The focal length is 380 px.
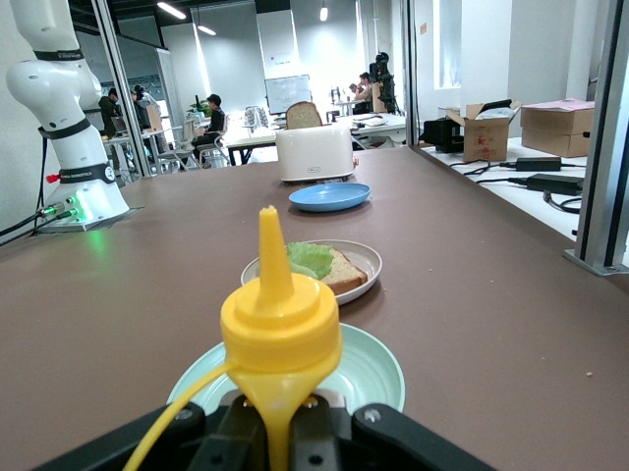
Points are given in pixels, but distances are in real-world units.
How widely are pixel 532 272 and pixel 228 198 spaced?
824 mm

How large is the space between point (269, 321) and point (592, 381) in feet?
1.11

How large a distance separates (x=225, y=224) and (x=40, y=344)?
0.45 m

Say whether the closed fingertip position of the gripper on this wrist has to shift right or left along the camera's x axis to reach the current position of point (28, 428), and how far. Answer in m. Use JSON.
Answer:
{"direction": "left", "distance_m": 0.253}

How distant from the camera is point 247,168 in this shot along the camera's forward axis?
5.223ft

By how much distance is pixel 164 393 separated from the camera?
0.36 metres

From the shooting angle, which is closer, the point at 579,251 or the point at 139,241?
the point at 579,251

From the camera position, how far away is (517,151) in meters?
1.29

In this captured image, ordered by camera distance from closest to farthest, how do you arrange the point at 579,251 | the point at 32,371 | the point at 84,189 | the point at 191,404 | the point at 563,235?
the point at 191,404 → the point at 32,371 → the point at 579,251 → the point at 563,235 → the point at 84,189

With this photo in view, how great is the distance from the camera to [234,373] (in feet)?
0.36

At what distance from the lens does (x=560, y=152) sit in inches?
45.73

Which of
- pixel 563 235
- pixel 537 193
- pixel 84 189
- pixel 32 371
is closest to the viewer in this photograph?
pixel 32 371

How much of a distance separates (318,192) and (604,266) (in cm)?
63.0

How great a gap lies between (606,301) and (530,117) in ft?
3.54

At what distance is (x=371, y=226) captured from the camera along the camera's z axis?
0.74 meters

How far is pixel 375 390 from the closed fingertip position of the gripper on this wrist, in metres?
0.18

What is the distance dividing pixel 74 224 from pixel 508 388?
1.02m

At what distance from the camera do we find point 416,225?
721 mm

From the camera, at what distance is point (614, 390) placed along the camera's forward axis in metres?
0.31

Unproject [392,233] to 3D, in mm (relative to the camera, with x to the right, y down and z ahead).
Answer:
(138, -8, 696)

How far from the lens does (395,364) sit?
1.071 feet

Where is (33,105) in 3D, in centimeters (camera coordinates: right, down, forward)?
(-64.2, -30.0, 85.4)

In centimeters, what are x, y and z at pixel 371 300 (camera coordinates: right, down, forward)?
(7.0, 8.1, 48.4)

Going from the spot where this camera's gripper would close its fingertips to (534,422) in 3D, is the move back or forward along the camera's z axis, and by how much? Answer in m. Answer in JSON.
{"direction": "forward", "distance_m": 0.123}

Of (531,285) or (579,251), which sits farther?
(579,251)

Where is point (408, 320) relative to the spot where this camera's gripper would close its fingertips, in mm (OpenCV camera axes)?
(115, 35, 271)

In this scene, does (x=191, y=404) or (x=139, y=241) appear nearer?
(x=191, y=404)
